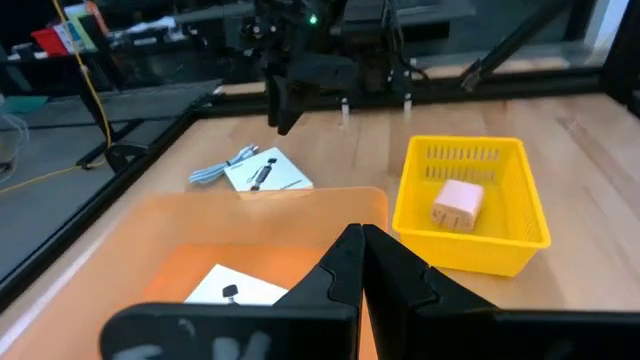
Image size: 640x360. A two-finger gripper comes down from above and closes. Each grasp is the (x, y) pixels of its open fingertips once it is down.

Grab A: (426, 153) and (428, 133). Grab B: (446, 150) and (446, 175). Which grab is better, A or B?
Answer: B

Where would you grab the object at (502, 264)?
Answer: [[497, 217], [550, 220]]

